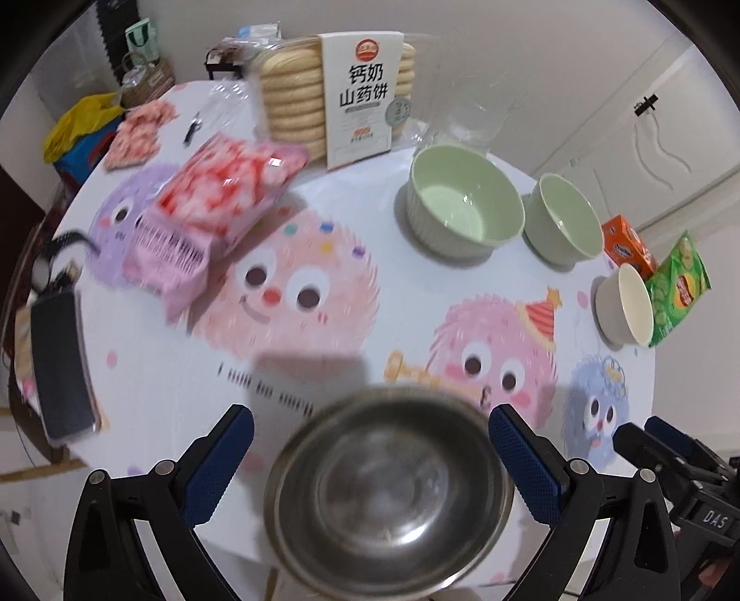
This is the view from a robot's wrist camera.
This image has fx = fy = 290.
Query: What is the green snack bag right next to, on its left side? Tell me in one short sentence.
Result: The green snack bag is next to a cream-coloured cup.
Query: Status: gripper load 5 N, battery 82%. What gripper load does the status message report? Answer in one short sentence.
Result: The reported gripper load is 5 N.
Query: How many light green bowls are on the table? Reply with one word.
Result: Two
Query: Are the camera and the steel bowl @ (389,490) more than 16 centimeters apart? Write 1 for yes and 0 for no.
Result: 1
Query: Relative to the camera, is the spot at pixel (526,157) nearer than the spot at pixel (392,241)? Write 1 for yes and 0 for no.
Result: 0
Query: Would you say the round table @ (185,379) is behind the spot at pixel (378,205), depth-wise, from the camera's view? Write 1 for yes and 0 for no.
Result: 0
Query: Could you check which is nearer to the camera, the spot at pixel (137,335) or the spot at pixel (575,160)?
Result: The spot at pixel (137,335) and the spot at pixel (575,160) differ in depth, and the closer of them is the spot at pixel (137,335).
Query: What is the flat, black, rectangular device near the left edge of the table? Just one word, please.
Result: Phone
